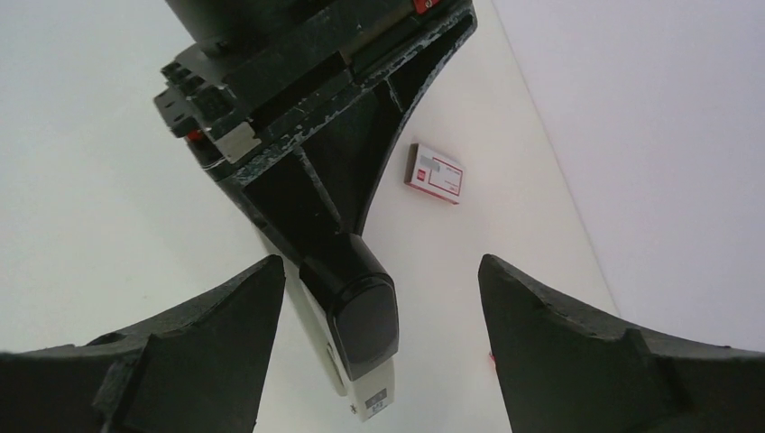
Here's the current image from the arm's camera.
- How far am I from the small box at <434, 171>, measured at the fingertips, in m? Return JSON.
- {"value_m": 0.232}
